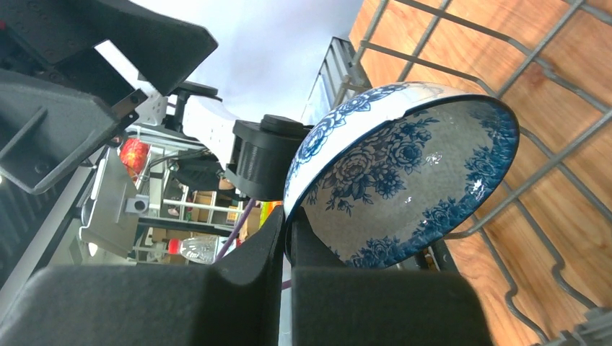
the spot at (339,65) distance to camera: 52 centimeters
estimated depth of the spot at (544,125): 17 centimeters
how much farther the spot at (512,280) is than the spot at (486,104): 4 centimeters
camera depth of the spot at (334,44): 56 centimeters
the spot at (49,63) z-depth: 18 centimeters
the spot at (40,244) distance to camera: 357 centimeters
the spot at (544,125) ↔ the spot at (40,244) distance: 474 centimeters
